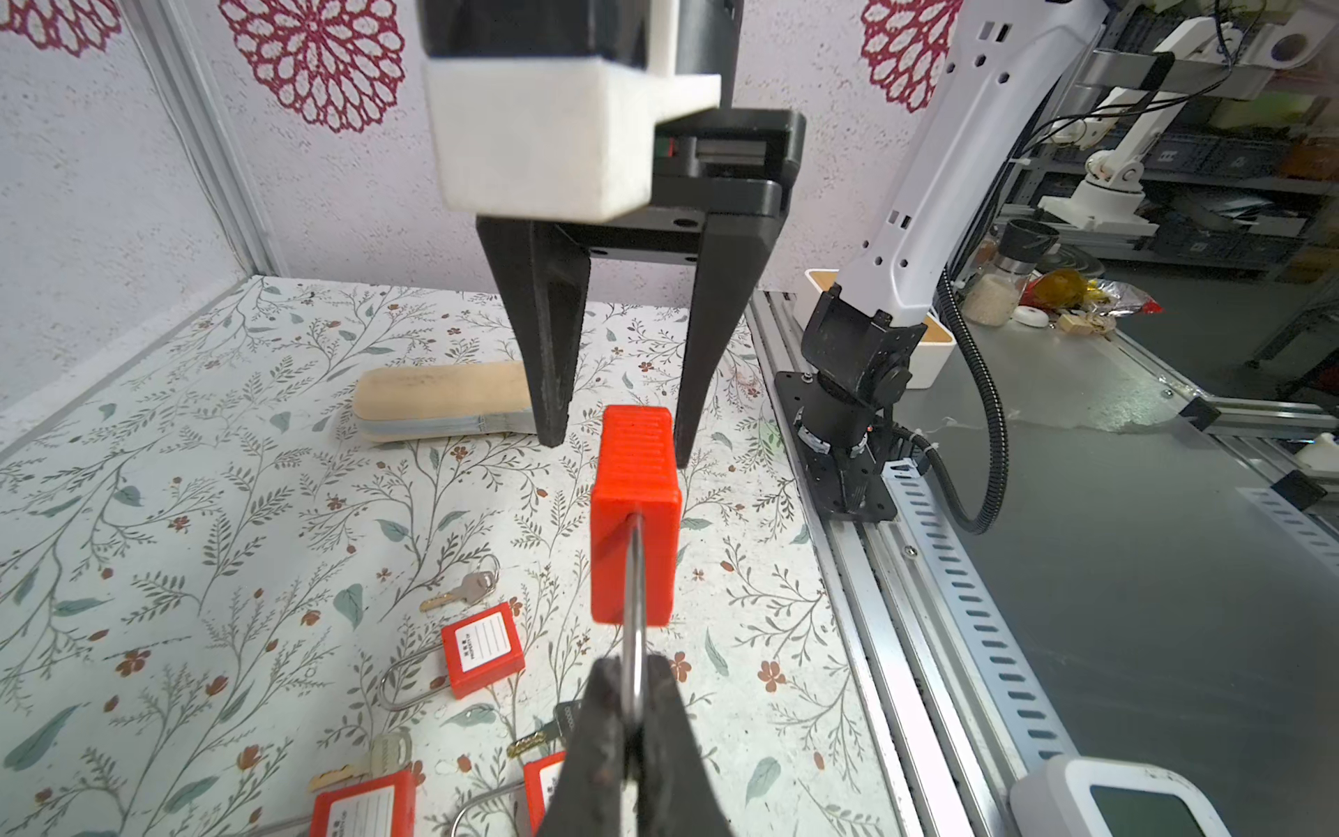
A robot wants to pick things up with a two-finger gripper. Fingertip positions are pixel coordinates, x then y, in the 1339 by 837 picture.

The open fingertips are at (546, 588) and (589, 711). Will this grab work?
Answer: No

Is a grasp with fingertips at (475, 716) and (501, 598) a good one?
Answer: Yes

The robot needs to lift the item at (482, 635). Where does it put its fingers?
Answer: [[432, 675], [533, 630]]

